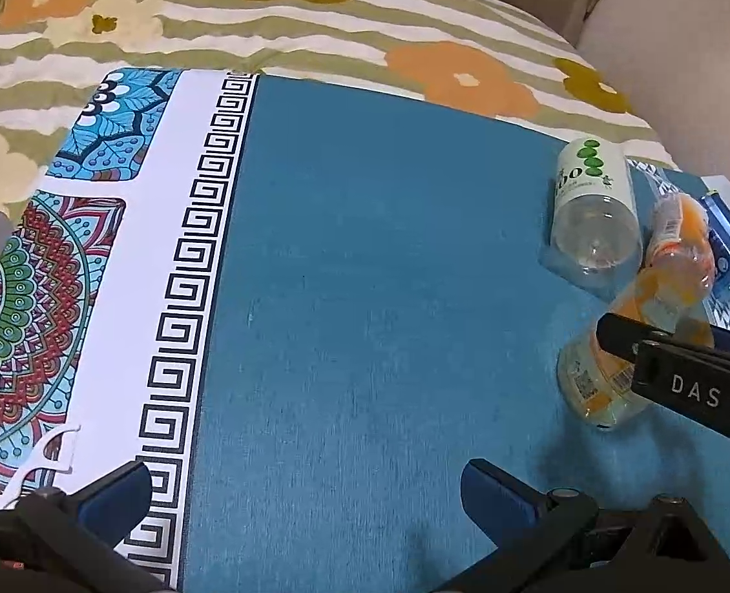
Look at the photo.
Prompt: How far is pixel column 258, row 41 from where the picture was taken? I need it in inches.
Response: 29.0 inches

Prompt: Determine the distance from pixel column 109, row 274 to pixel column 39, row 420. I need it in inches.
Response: 3.5 inches

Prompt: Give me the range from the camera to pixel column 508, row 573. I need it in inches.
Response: 2.6 inches

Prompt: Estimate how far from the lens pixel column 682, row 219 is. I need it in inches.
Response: 12.1 inches

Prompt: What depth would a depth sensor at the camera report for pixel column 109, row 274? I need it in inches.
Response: 9.2 inches

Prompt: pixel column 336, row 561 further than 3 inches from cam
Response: yes

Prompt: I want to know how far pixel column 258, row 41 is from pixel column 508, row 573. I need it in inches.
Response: 33.6 inches

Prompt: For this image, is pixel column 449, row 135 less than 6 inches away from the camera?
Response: no

